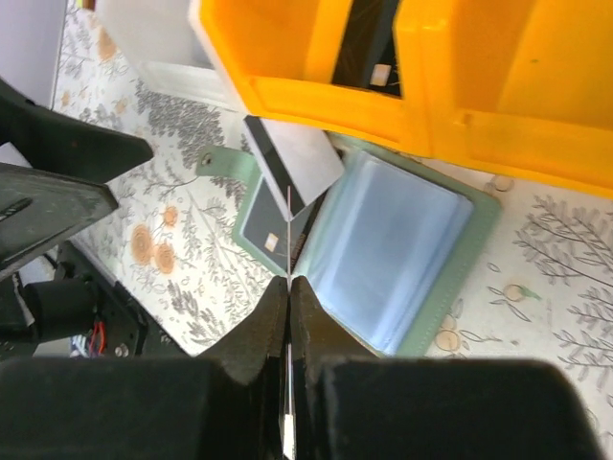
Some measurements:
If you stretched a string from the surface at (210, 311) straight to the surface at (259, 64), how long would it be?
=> roughly 19.5 centimetres
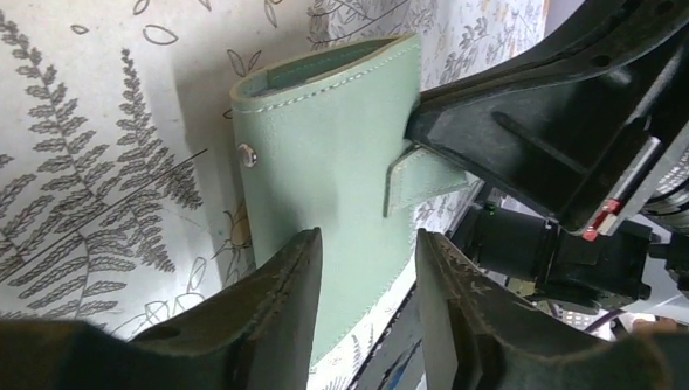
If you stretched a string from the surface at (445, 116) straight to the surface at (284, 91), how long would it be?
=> roughly 7.4 centimetres
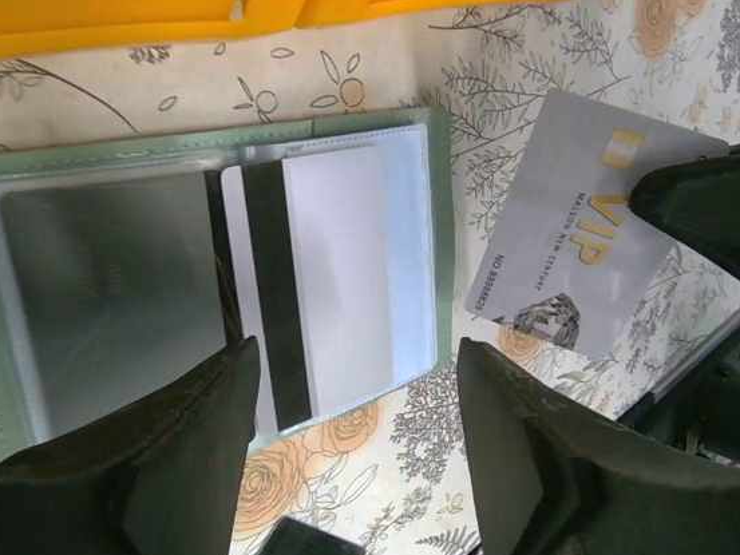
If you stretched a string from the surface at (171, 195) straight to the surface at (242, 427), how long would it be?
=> roughly 6.7 centimetres
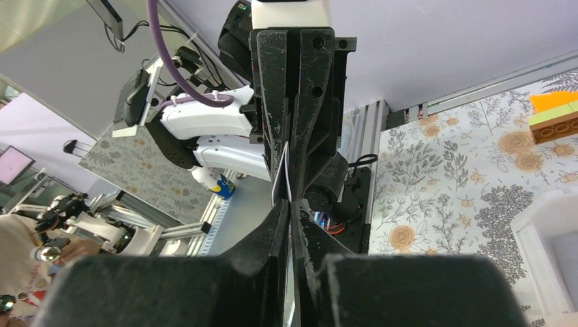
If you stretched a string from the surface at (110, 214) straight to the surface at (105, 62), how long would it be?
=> roughly 106.6 centimetres
